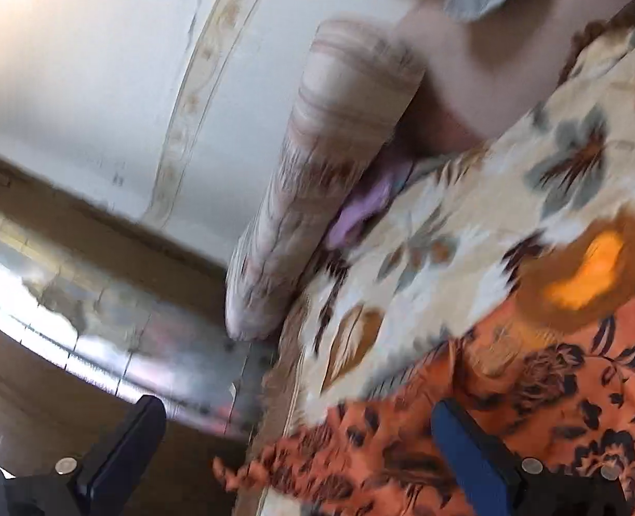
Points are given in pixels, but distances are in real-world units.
Measured point to point, the spot at pixel (x=369, y=65) and the spot at pixel (x=495, y=127) are 218 millimeters apart.
The scene depth at the spot at pixel (x=495, y=127) is 400 millimeters.
The range from the camera to the spot at pixel (x=222, y=175) is 990 millimeters.
The spot at pixel (x=116, y=293) lies at roughly 922 millimeters from the camera.
The distance from the camera to the spot at pixel (x=530, y=111) is 343 millimeters.
In this image, the depth of the spot at pixel (x=233, y=86) is roughly 753 millimeters.
